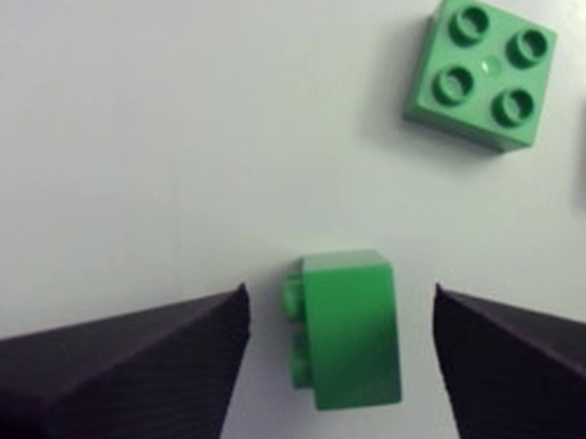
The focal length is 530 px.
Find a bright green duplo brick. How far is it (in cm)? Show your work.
Location: (338, 292)
Edge pixels: (299, 334), (395, 325)
Apparent span = sqrt((395 - 299)^2 + (334 - 325)^2) = 96 px
Actual span: about 2.0 cm
Depth = focal length * actual span / apparent span = 530 * 2.0 / 96 = 11.0 cm
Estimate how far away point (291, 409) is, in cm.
13.6
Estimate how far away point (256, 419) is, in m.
0.136
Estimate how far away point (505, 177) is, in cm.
14.3
